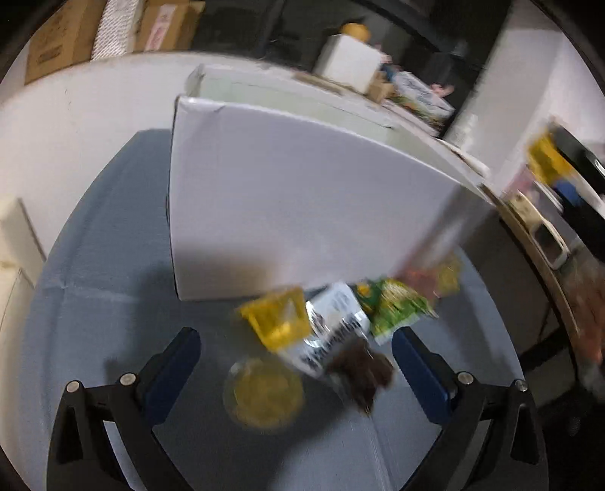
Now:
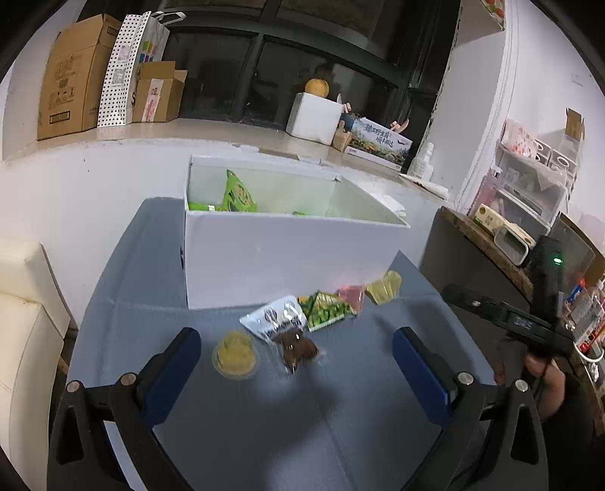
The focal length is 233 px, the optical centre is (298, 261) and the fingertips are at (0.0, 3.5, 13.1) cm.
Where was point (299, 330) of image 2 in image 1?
[363, 341]
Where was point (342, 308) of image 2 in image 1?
[419, 307]
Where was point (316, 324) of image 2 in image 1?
[384, 329]
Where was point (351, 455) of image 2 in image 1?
out of view
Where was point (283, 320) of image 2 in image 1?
[334, 327]
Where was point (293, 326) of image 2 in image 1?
[352, 336]
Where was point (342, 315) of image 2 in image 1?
[419, 318]
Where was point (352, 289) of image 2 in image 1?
[424, 274]
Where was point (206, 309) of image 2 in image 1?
[209, 301]
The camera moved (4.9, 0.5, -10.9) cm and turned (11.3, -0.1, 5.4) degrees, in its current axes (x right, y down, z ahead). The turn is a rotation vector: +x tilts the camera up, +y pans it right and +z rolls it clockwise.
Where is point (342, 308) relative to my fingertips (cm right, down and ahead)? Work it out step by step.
Match in image 1: (419, 307)
Lens distortion: too large to triangulate
Depth ≈ 26.5 cm
Right of the camera = (x - centre x) · depth / focal length = (342 - 298) · 26.5 / 233 = 5.0 cm
Down from the camera = (y - centre y) · depth / focal length = (308 - 261) · 26.5 / 233 = 5.3 cm
From the fingertips = (right, down, depth) - fingertips = (5.0, 5.3, 26.5) - (0.0, 3.5, 13.1) = (5.0, 1.8, 13.4) cm
Between the fingers? no
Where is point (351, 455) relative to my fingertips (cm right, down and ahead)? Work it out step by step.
Match in image 1: out of view, so can't triangulate
Depth ≈ 15.0 cm
Right of the camera ≈ 4.7 cm
Down from the camera ≈ 17.3 cm
From the fingertips = (right, down, depth) - fingertips = (4.7, 17.3, 15.0) - (0.0, 3.5, 13.1) = (4.7, 13.8, 1.9) cm
Between the fingers? no
